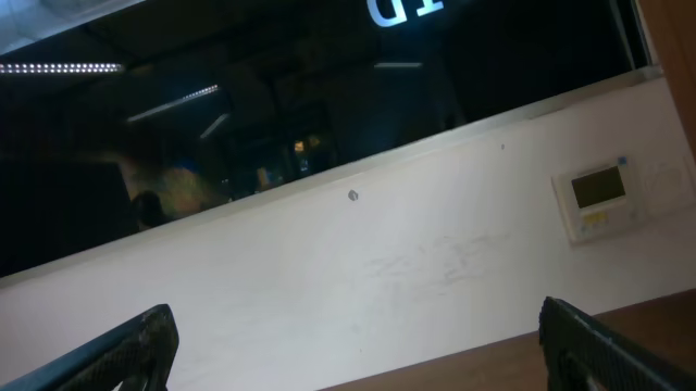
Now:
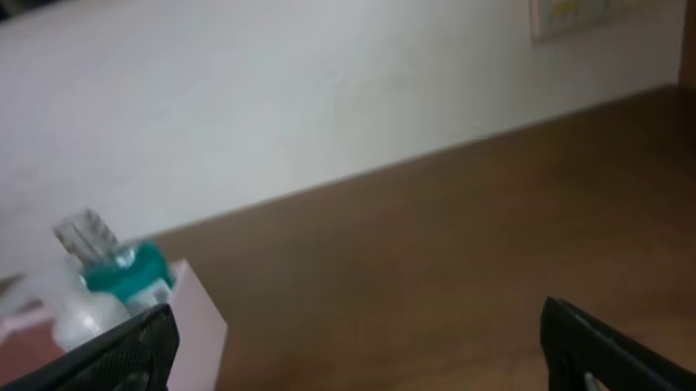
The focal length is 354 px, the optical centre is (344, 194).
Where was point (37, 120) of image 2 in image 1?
[142, 305]
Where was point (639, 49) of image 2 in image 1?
[682, 249]
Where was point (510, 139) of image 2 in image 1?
hidden
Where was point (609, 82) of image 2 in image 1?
[660, 278]
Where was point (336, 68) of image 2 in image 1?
[395, 268]
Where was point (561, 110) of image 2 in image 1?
[617, 304]
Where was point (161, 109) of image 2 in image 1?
[243, 299]
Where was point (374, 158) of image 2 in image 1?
[432, 349]
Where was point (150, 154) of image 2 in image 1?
[226, 339]
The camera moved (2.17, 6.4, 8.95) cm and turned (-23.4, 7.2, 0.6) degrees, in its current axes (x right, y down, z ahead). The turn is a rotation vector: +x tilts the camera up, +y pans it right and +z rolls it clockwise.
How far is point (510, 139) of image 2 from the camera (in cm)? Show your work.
Match in image 1: hidden, so can't triangulate
Estimated depth ≈ 57.6 cm
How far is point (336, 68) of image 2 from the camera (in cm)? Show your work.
Match in image 1: (395, 268)
Lens distortion: small
Corrected for the turn = (395, 268) rotated by (23.4, -7.2, -0.6) degrees = (350, 121)
Disparity in y = 121 - 68 = 53 px
Pixels from centre = 121 - 194 = -73 px
Depth = (focal length × move down - pixels from centre × move ahead) / disparity = (354 × 6.4 - (-73) × 8.95) / 53 = (2265.6 - (-653.35)) / 53 = 2918.95 / 53 = 55.1 cm
